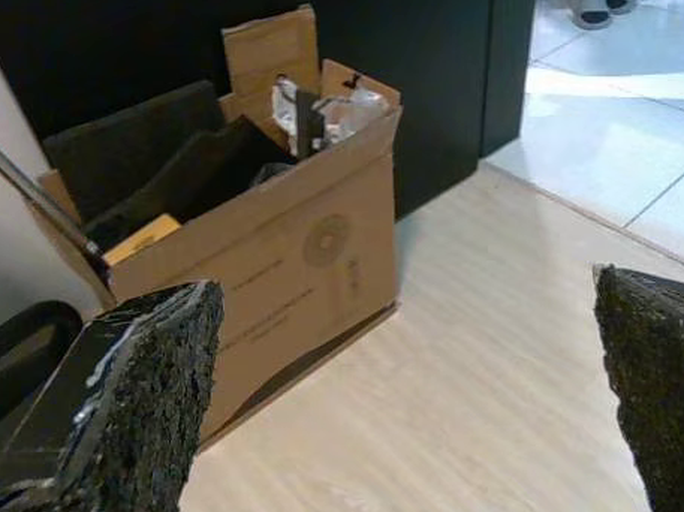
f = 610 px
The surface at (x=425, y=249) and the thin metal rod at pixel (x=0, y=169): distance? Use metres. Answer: About 0.72 metres apart.
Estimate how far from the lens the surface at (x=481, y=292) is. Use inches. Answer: Close to 42 inches.
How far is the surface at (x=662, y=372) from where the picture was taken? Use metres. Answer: The depth is 0.08 metres.
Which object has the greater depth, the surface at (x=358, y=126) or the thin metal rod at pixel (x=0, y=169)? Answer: The surface at (x=358, y=126) is farther.
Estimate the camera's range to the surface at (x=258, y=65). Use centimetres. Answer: 81 centimetres from the camera.
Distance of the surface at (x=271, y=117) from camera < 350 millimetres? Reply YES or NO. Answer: NO
